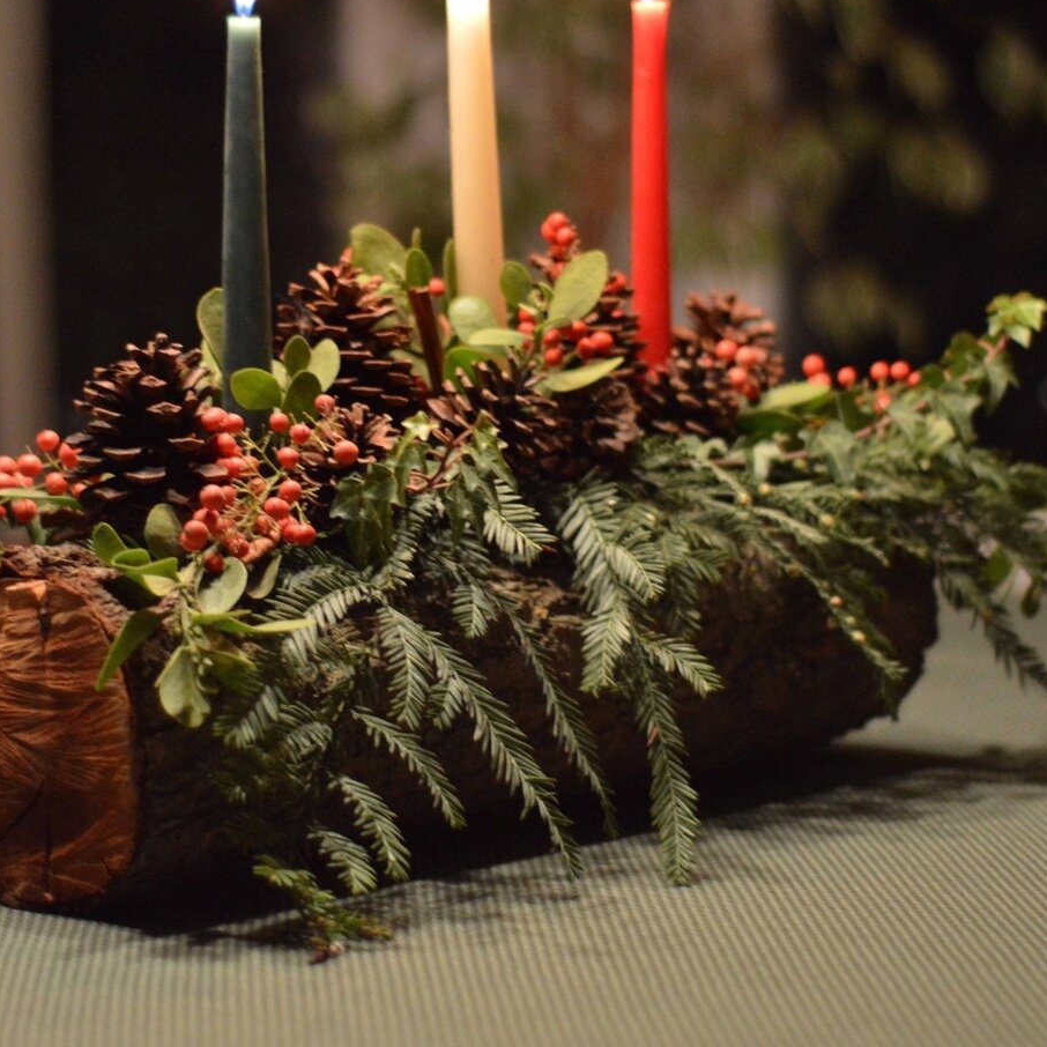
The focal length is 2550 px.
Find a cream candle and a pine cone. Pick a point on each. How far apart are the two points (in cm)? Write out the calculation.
Cream candle: pixel (474, 121), depth ~ 124.3 cm
Pine cone: pixel (145, 435), depth ~ 109.0 cm
Gap in the image plane ~ 20.7 cm
Depth gap = 124.3 - 109.0 = 15.3 cm
Straight-line distance = sqrt(gap in the image plane**2 + depth gap**2) = sqrt(20.7**2 + 15.3**2) = 25.7 cm
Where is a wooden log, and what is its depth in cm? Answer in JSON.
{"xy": [151, 778], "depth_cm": 104.5}
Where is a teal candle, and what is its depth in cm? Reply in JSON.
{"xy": [245, 172], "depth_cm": 112.6}
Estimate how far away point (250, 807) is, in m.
1.05
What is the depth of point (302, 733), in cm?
106.1
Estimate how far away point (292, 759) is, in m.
1.06
